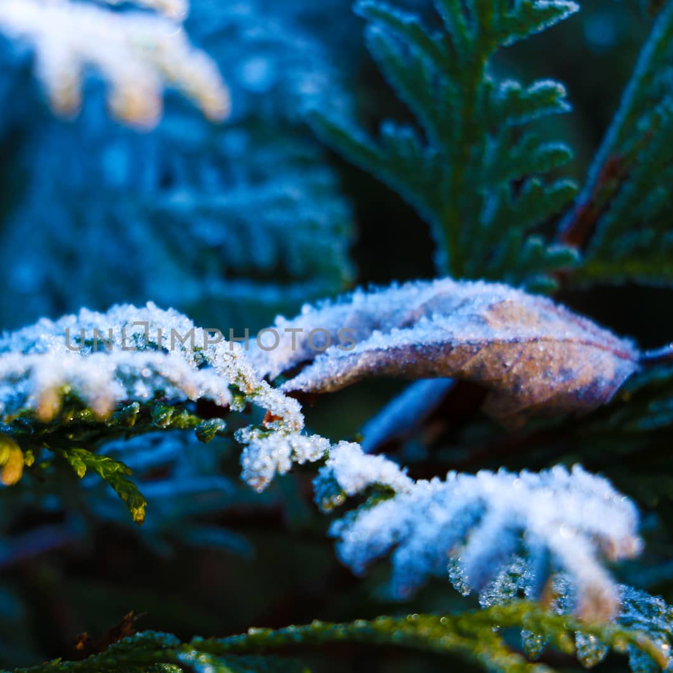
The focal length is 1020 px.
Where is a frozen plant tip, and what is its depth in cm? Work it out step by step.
Location: (484, 525)
Edge pixels: (323, 504), (638, 546)
Span in pixels = √((638 - 323)² + (546 - 504)²) = 318 px
Real span ≈ 3.6 cm
Depth = focal length · real span / span in pixels = 1020 · 3.6 / 318 = 11.5 cm
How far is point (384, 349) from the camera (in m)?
0.139
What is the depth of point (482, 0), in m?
0.168
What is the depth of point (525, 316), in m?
0.146
